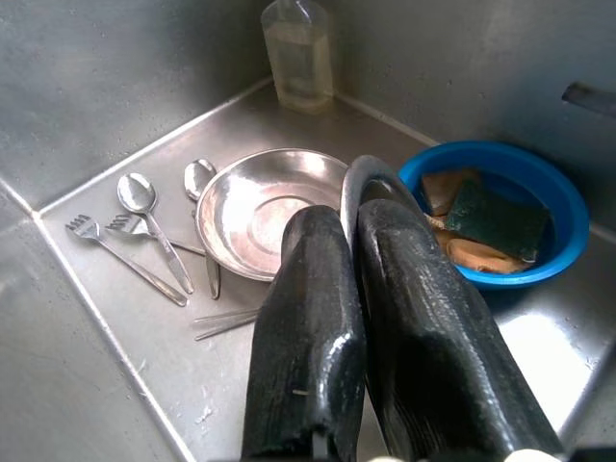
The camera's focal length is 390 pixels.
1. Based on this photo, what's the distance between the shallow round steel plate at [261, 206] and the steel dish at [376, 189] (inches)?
About 12.0 in, straight-line.
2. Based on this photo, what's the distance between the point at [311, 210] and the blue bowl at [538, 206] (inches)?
About 13.3 in, straight-line.
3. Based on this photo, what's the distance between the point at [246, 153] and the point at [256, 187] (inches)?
About 2.8 in, straight-line.
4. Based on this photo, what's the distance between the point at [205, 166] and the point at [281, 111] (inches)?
About 5.4 in, straight-line.
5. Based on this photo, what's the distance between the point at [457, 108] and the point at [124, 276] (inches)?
About 14.6 in, straight-line.
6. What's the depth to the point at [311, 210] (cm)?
I'd estimate 8.2 cm.
